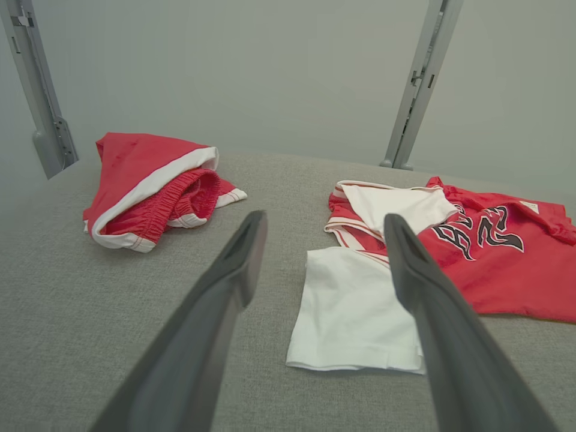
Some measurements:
The distance from the camera to pixel (302, 167) is 0.480 meters.
The straight-line distance between pixel (566, 41) and pixel (207, 105) is 0.956 meters.
The image puts pixel (184, 275) at a depth of 0.281 meters.
The segment joining pixel (184, 275) and pixel (6, 264) has a length of 0.163 meters.
